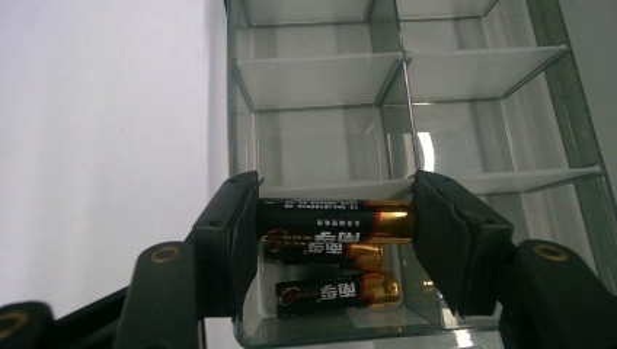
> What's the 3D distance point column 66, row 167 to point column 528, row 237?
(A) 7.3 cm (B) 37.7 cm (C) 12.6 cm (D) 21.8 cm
(D) 21.8 cm
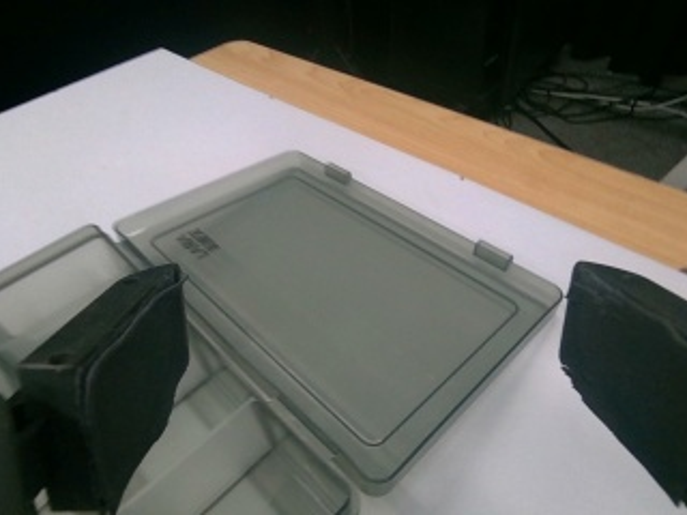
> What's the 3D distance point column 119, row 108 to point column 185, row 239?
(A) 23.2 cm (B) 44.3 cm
(A) 23.2 cm
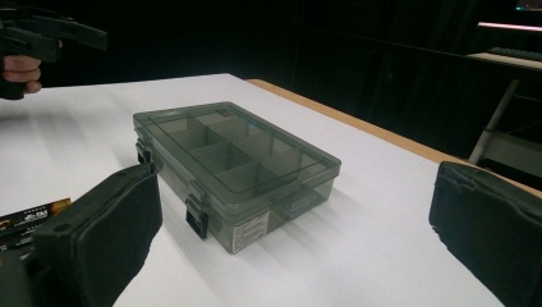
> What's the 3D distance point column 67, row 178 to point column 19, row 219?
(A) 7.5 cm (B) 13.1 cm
(A) 7.5 cm
